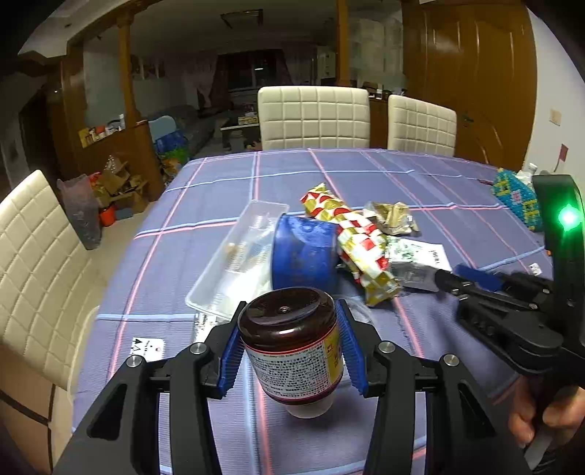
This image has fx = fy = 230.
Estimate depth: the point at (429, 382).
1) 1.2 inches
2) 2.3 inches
2) 2.3 inches
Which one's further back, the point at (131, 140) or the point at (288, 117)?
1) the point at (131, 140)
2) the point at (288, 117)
1) the point at (131, 140)
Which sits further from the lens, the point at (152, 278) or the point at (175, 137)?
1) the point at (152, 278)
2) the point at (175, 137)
2) the point at (175, 137)
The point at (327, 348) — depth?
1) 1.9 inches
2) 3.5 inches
2) 3.5 inches
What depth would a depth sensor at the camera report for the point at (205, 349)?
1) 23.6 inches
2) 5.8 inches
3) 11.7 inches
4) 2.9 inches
4) 2.9 inches
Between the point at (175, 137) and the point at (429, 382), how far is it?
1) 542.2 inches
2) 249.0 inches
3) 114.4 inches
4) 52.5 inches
3) 114.4 inches
